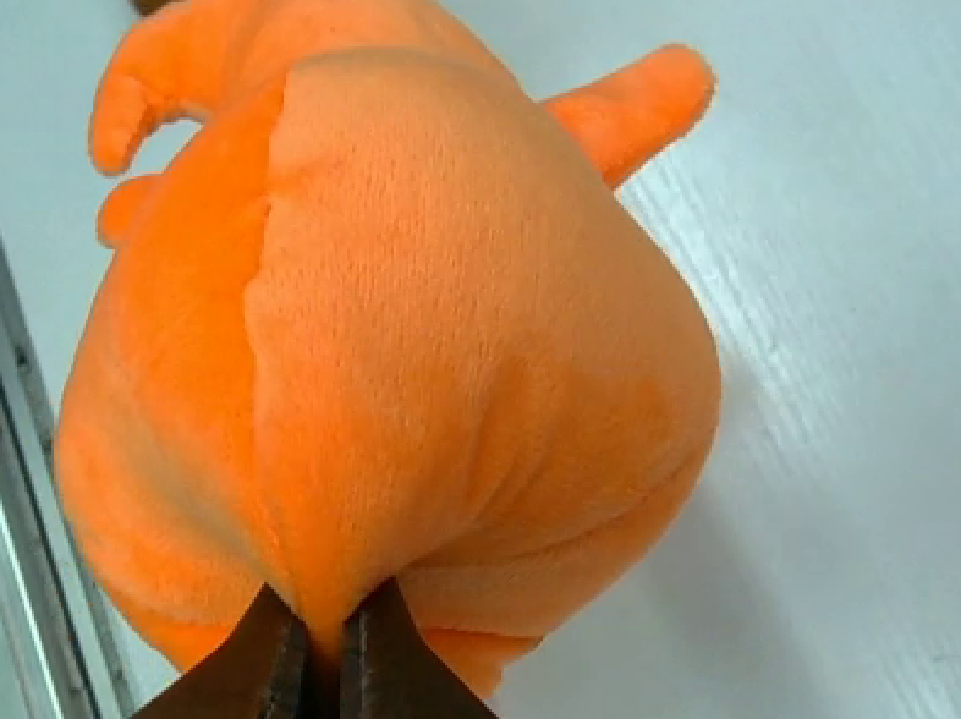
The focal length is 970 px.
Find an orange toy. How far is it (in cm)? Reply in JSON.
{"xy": [392, 346], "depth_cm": 11.8}
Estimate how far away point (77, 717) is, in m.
0.423
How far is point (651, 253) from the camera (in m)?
0.145
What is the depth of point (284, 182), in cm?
12.5
